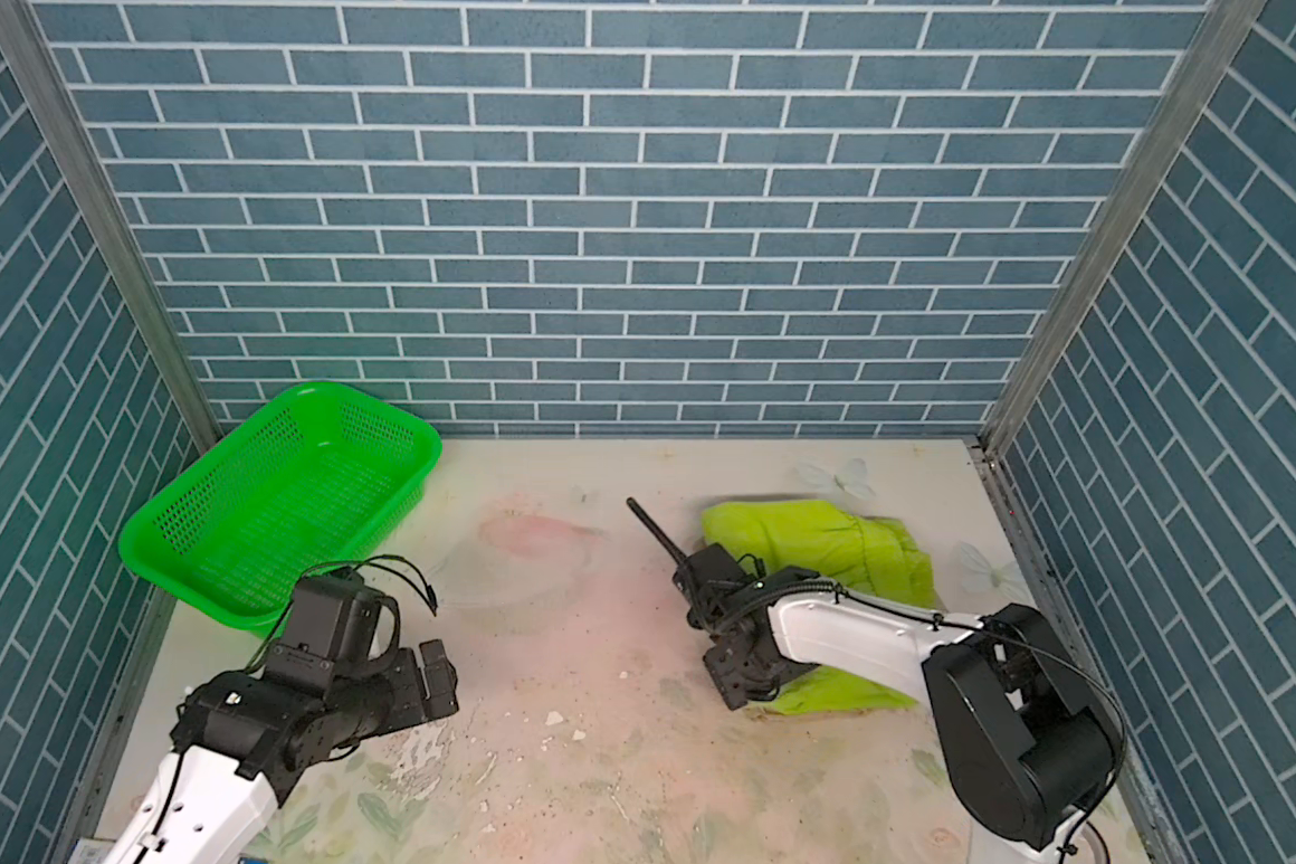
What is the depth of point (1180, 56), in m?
0.871
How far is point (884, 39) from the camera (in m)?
0.852
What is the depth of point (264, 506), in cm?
116.1
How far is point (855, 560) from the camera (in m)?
1.016
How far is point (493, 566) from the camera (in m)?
1.110
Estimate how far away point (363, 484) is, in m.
1.203
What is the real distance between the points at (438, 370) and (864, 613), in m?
0.758
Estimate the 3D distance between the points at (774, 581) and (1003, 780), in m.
0.254
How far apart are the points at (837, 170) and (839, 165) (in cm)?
0.7
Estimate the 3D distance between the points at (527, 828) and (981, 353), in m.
0.894
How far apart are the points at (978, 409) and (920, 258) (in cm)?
31.6
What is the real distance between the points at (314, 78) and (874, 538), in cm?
83.4
